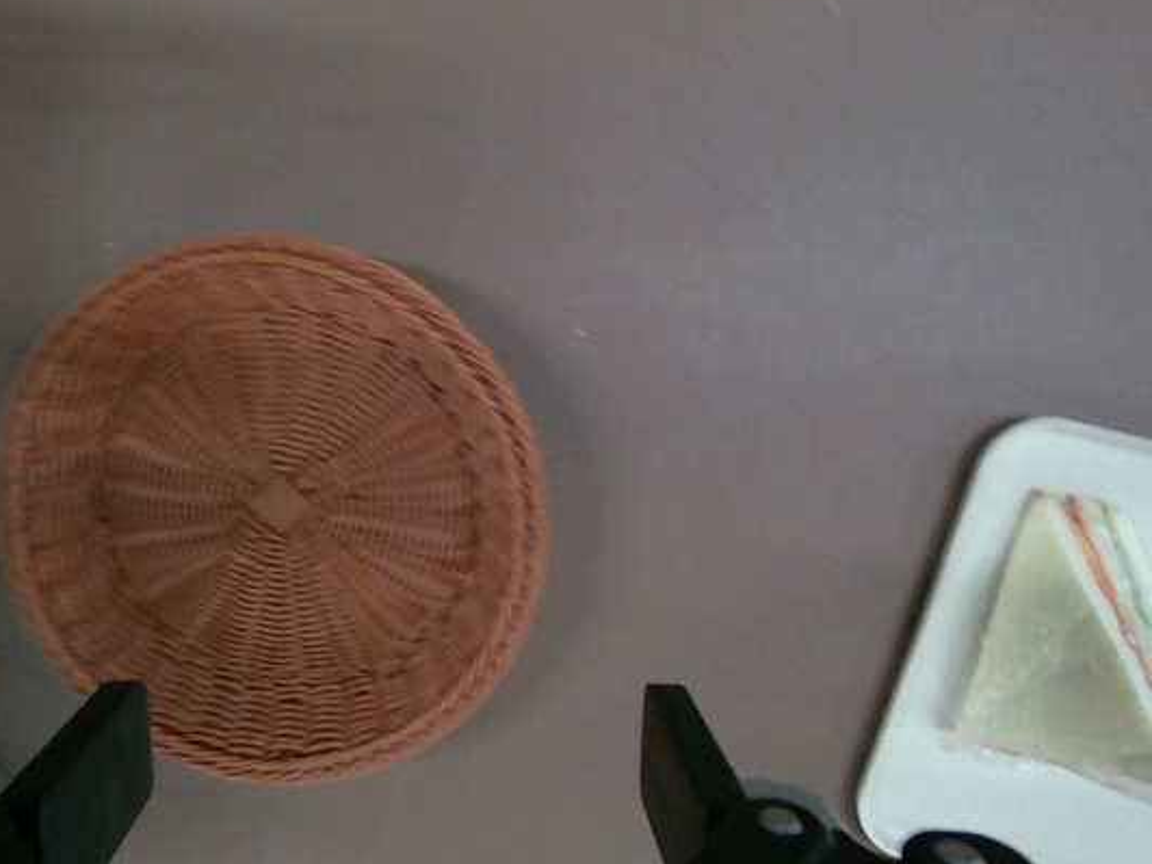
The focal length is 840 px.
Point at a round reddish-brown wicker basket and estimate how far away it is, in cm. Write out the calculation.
Pixel: (269, 470)
Edge pixels: (75, 310), (473, 708)
Span in the image = sqrt((473 - 75)**2 + (708 - 310)**2) = 563 px
True span ~ 28.9 cm
Distance from the camera = focal length * true span / span in the image = 840 * 28.9 / 563 = 43.1 cm
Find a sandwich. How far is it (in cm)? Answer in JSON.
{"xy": [1057, 691], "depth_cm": 46.3}
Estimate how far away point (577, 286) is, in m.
0.46
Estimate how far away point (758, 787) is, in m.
0.49
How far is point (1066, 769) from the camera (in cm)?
47.1
